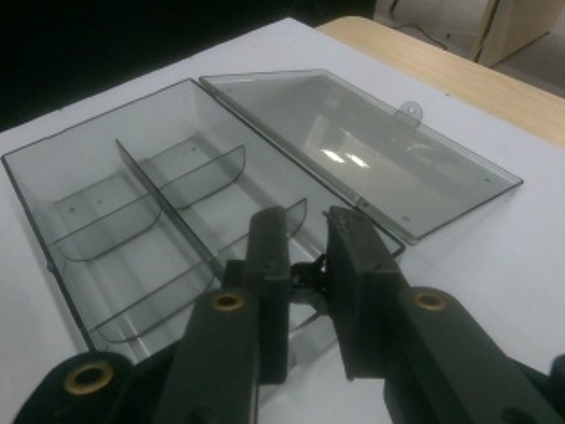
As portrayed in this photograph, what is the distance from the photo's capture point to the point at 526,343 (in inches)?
7.28

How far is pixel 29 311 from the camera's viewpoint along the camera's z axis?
0.661ft

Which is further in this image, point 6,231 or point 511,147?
point 511,147

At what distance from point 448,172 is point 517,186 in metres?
0.041

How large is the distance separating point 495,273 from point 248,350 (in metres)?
0.193

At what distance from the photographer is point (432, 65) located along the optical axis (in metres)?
0.389

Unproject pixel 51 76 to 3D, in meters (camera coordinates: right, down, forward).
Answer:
(-0.231, -0.135, 0.383)

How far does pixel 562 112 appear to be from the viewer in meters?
0.333

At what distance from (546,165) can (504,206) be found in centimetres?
5.3

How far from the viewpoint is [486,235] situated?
0.227 m

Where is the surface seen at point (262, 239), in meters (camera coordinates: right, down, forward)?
(-0.005, 0.006, 0.088)

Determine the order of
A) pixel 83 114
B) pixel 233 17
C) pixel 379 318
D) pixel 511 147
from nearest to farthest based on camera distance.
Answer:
1. pixel 379 318
2. pixel 511 147
3. pixel 83 114
4. pixel 233 17

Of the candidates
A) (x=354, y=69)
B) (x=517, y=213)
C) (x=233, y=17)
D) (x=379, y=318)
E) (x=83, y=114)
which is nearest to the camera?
(x=379, y=318)

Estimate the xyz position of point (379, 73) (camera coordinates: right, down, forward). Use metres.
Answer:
(0.084, -0.121, 0.342)

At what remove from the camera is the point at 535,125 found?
32.4 cm

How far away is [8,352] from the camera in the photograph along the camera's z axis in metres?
0.187

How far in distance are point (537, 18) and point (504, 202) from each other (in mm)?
1779

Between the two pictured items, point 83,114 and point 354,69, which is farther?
point 354,69

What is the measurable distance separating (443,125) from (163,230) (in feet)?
0.699

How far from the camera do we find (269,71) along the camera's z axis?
1.156ft

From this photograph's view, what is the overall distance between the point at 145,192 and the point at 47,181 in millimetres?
59

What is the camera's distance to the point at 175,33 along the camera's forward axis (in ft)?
1.448

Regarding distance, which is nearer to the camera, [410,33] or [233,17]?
[233,17]
